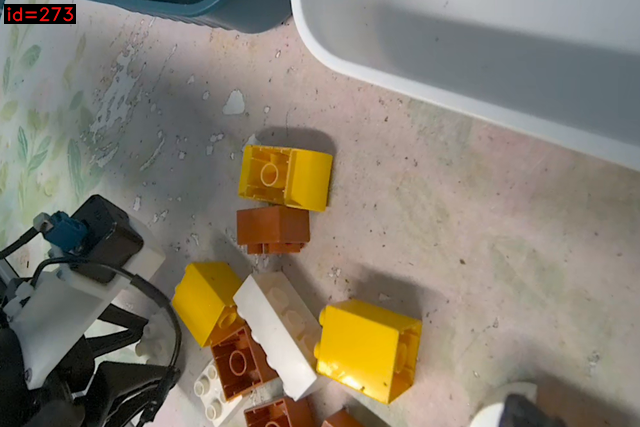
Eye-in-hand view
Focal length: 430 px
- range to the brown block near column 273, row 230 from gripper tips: 15.1 cm
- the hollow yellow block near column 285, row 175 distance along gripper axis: 16.1 cm
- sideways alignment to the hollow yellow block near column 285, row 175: 0.7 cm to the right
